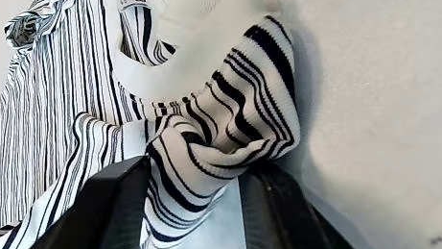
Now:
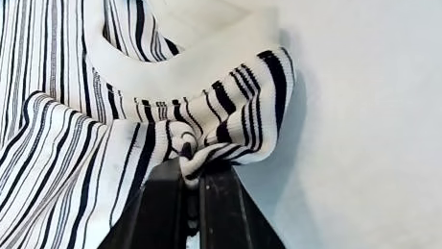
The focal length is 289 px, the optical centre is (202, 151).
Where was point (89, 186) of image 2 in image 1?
hidden
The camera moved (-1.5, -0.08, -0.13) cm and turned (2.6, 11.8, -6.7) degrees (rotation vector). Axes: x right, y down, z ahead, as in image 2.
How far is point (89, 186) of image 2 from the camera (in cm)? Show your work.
Same point in image 1: hidden, so can't triangulate
Depth ≈ 12.9 cm
